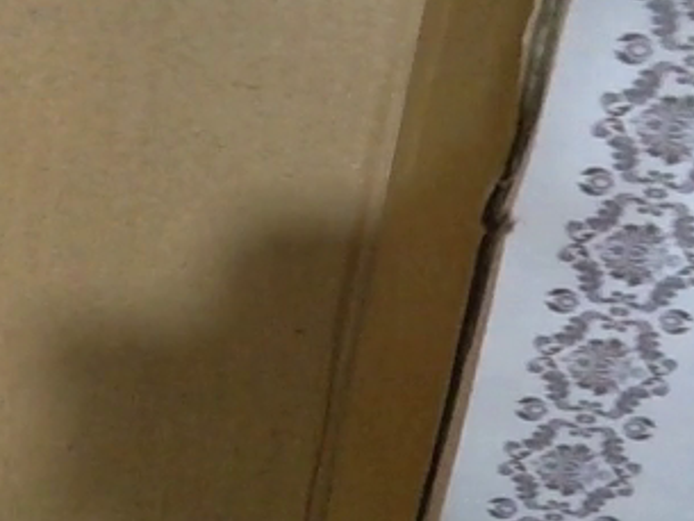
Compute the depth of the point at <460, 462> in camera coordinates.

Approximately 457 mm

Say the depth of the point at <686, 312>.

Approximately 424 mm

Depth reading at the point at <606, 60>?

Approximately 388 mm

